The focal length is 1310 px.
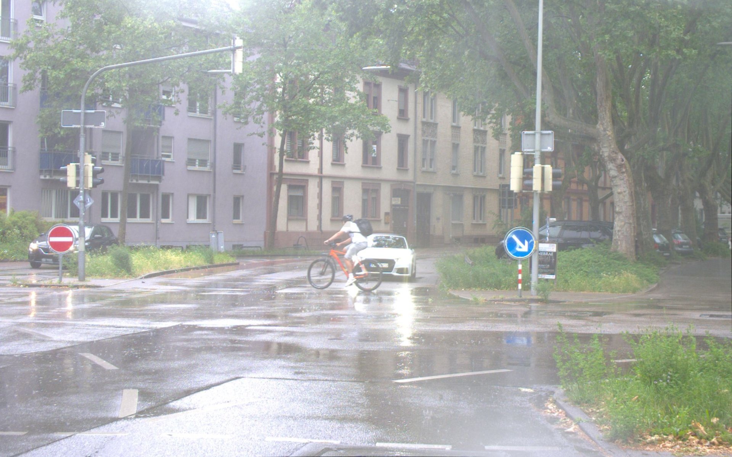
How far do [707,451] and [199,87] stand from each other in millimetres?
48560

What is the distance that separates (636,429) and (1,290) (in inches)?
884

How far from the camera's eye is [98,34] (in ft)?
171

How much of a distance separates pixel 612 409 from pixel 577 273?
23.8 m

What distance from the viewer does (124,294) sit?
2950 cm

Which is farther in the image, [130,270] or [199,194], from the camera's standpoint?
[199,194]

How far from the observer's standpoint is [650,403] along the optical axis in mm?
10029

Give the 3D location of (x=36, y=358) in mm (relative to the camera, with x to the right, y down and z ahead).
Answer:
(-7278, 2977, 29060)

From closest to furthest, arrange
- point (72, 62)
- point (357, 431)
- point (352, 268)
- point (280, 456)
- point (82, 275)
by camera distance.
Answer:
point (280, 456), point (357, 431), point (352, 268), point (82, 275), point (72, 62)

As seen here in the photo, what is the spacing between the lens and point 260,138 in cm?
7110

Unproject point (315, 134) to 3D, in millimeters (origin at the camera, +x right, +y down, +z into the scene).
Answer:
(-2320, -4294, 62942)

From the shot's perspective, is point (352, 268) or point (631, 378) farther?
point (352, 268)

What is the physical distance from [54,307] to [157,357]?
8.39ft

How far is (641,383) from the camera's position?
10614mm

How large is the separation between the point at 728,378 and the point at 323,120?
5150cm

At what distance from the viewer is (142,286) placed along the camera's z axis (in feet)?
98.1

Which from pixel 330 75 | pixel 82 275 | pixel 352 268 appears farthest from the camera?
pixel 330 75

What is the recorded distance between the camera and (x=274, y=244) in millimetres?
72349

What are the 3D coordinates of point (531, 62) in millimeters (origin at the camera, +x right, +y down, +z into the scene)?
(5468, -5216, 42516)

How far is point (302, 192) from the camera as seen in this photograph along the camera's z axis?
74496 millimetres

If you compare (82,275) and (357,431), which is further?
(82,275)

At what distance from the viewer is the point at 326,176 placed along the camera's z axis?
76295 millimetres

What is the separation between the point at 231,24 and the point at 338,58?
837cm
